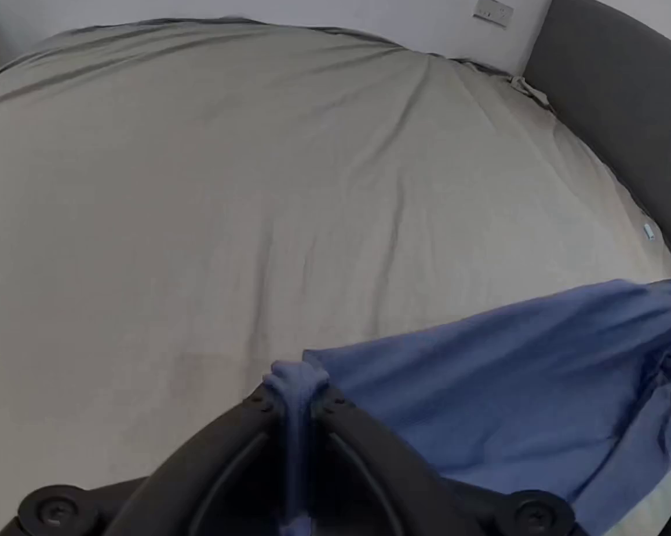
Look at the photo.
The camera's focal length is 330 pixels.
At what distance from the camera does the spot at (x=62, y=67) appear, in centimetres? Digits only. 51.9
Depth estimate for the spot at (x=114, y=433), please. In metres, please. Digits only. 0.199
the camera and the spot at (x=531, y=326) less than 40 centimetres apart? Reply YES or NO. YES
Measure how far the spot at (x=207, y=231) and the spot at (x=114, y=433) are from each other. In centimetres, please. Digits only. 22.3
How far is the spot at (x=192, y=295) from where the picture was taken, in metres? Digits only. 0.288
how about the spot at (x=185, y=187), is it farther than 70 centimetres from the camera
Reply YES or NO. NO
